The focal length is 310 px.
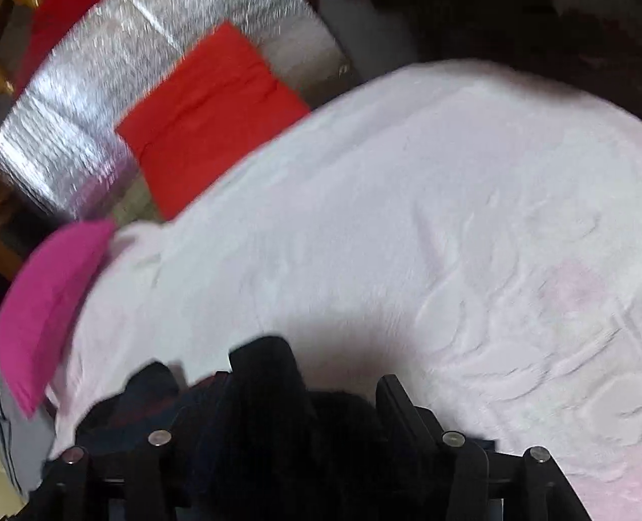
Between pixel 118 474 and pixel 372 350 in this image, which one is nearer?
pixel 118 474

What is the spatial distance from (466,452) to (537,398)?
3.23 inches

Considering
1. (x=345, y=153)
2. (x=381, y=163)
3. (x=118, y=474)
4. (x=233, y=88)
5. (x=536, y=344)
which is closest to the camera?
(x=118, y=474)

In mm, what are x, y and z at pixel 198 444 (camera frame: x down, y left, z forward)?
(48, 32, 67)

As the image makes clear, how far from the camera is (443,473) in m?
0.060

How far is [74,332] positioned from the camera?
42.0 centimetres

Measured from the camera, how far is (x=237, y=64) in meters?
0.548

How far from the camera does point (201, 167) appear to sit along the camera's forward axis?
55.5 centimetres

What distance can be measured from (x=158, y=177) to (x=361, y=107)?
17.54 inches

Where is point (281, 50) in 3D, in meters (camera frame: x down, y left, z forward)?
(-0.522, 0.085, 0.631)

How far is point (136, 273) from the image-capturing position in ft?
1.495

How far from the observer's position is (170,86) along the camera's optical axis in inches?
22.32

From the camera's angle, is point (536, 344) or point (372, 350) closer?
point (536, 344)

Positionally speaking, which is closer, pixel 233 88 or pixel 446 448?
pixel 446 448

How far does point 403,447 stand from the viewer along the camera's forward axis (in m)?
0.069

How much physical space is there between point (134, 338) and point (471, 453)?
0.428m

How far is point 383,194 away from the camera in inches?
10.03

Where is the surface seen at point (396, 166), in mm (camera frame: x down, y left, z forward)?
(-87, -70, 269)

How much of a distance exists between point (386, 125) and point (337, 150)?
0.216 ft

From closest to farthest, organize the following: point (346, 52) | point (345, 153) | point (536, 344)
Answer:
point (536, 344) < point (345, 153) < point (346, 52)

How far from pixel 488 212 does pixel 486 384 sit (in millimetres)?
116

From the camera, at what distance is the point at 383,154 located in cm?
29.3

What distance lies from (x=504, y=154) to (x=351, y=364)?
0.675 feet
